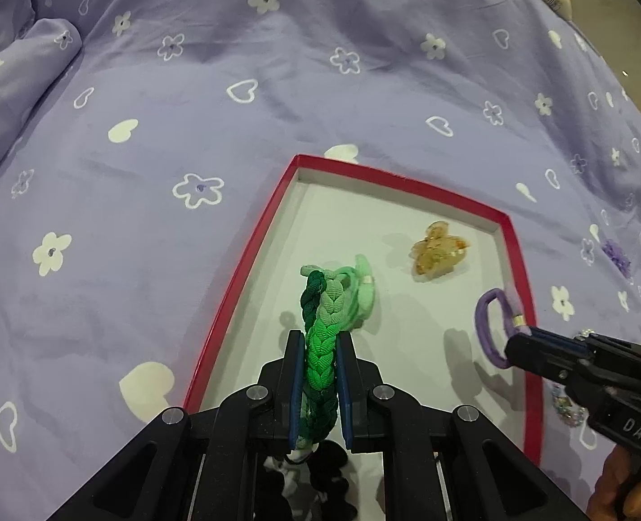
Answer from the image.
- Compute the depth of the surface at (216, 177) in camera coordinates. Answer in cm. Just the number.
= 21.5
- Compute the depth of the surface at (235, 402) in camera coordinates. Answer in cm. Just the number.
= 7.3
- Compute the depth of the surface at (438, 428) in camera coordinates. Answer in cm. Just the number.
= 6.6
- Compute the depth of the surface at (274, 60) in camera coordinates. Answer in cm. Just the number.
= 27.0
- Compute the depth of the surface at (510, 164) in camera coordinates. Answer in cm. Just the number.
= 30.4
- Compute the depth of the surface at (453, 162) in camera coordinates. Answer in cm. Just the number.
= 27.7
